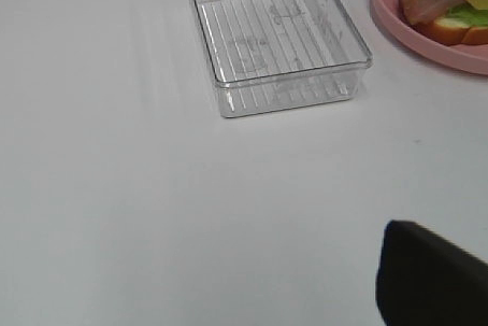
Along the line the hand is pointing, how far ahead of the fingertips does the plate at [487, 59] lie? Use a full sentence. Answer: Along the gripper's pointing direction, the plate at [487, 59] lies ahead of the fingertips by 347 mm.
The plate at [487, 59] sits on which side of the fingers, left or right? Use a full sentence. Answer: The side of the gripper that the plate at [487, 59] is on is the right.
